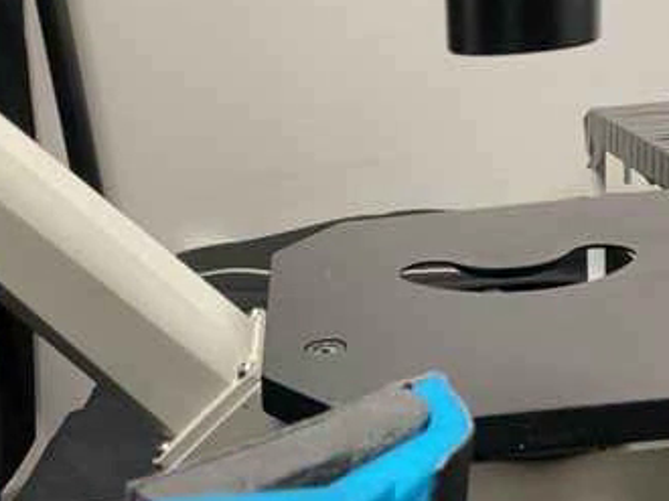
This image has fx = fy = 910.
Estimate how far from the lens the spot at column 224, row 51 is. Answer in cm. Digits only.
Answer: 110.7
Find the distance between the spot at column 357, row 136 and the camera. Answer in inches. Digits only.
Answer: 44.6
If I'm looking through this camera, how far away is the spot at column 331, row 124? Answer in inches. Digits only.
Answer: 44.5
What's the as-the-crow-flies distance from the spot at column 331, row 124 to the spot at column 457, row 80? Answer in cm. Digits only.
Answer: 16.1
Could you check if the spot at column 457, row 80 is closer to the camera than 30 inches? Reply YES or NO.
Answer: NO
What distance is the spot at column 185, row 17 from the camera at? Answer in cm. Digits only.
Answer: 109.6
